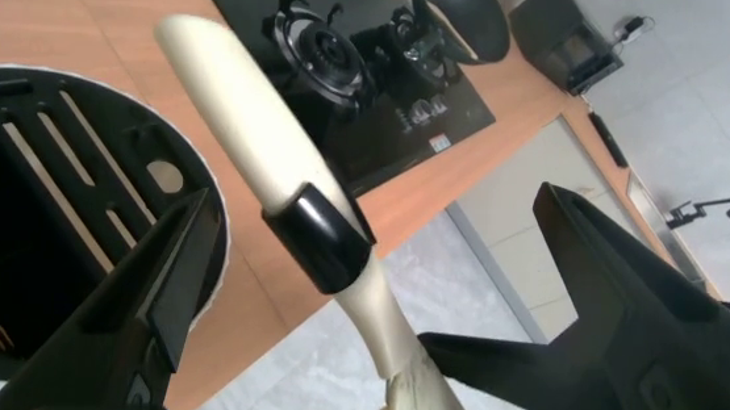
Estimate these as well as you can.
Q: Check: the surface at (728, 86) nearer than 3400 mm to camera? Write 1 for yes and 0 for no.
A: 1
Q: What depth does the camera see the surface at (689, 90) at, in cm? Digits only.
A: 172.6
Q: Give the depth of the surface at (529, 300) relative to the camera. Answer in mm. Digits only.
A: 2158
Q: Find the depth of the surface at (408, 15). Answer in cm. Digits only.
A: 87.7
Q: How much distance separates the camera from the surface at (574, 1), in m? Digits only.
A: 1.473
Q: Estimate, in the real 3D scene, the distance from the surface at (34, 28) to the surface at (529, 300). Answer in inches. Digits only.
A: 86.4
